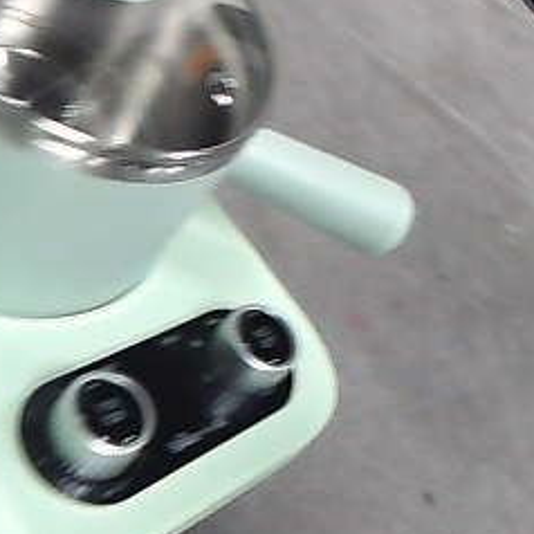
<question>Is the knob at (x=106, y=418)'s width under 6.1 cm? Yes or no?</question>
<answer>yes</answer>
